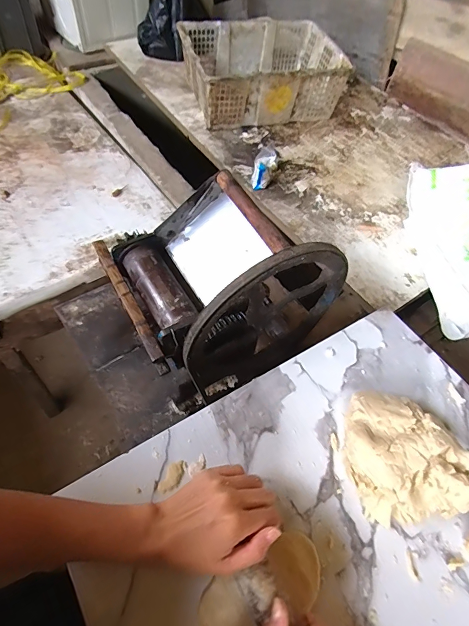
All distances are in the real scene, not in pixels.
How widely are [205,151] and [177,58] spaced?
0.517 m

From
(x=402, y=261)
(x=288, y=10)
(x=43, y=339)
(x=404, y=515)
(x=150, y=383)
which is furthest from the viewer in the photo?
(x=288, y=10)

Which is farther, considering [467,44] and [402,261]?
[467,44]

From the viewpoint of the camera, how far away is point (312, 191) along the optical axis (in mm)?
1034

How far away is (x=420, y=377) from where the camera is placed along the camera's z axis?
1.606ft

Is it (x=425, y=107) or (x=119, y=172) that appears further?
(x=425, y=107)

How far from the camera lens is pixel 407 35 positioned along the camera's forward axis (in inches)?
49.96

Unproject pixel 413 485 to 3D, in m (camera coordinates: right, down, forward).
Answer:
(0.170, 0.163, 0.352)

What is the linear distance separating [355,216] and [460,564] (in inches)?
31.92

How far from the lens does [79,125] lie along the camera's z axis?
3.857ft

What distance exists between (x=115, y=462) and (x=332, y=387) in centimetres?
27.2

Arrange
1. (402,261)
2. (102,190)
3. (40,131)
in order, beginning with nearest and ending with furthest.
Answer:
(402,261)
(102,190)
(40,131)

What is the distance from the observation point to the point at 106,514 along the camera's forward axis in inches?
12.53

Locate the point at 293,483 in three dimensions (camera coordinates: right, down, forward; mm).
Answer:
(64, 183, 401)

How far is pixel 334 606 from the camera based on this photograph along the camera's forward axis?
34.1 cm

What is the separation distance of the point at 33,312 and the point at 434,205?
96.6 centimetres

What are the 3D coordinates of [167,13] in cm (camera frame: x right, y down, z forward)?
(-23.0, -102.9, 128.1)

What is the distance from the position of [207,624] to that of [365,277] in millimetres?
728

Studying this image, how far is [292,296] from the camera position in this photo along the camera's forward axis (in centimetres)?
51.1

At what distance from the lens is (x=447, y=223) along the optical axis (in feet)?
2.839

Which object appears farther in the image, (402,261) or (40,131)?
(40,131)

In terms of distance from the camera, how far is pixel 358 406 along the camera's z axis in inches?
16.53

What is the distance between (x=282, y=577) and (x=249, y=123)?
118.0cm
